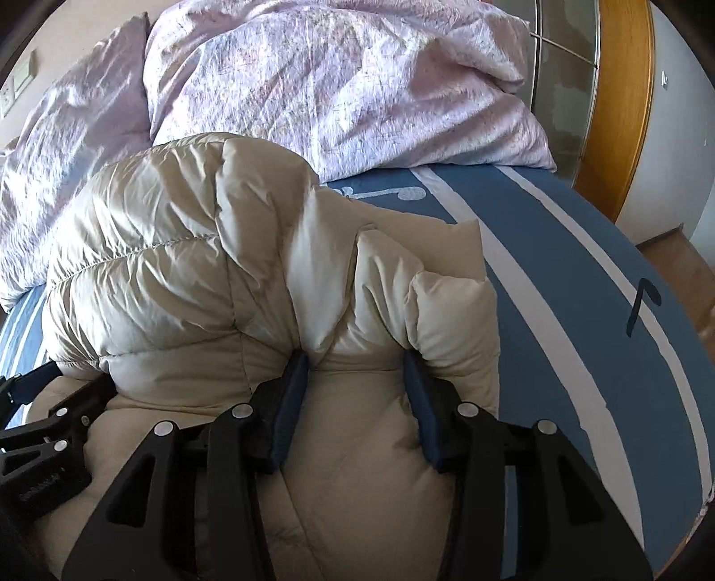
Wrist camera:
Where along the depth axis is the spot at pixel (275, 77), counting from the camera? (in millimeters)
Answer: 216mm
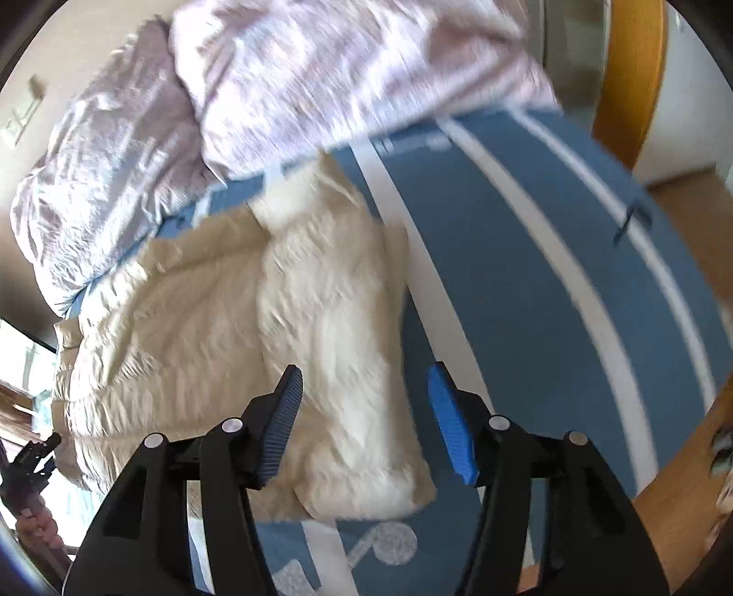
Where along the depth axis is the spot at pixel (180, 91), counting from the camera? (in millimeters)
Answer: 275mm
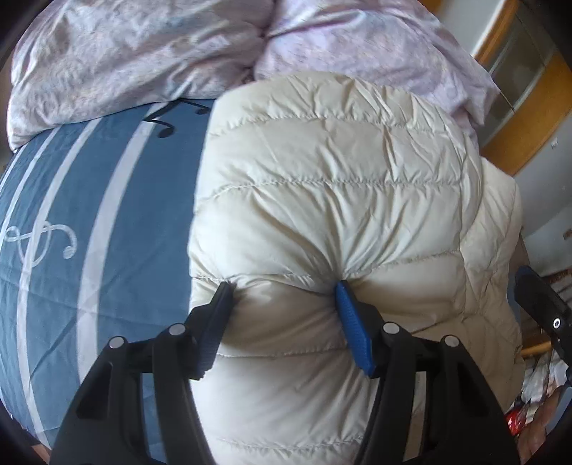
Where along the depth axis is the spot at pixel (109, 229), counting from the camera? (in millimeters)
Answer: 176mm
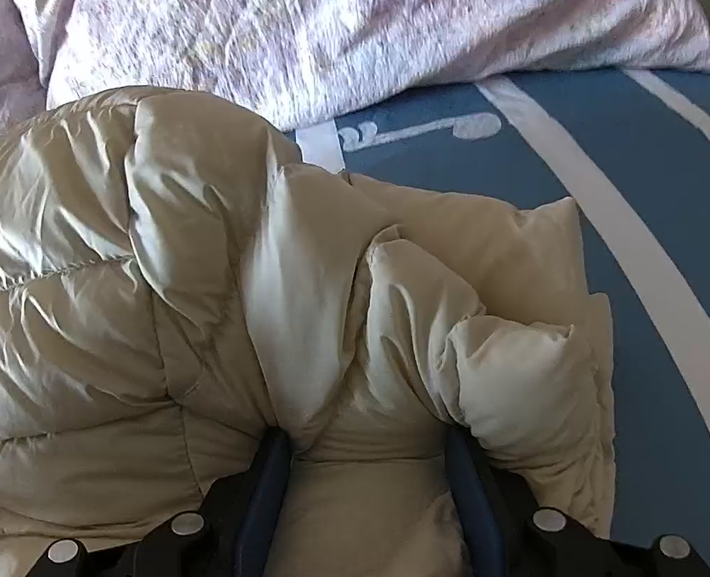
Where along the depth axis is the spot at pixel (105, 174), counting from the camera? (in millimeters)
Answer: 92mm
